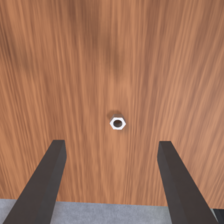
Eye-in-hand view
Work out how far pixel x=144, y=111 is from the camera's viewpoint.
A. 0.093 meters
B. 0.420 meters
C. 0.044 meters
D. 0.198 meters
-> D.
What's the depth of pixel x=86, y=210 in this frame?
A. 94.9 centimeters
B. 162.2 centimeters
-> B.
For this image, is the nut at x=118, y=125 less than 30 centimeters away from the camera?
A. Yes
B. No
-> A.
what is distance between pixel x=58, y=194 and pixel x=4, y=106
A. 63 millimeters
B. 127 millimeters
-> B.
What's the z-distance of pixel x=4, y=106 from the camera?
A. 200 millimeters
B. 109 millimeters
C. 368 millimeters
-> A.
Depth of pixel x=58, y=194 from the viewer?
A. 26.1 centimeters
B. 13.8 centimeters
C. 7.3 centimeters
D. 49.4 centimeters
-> A.
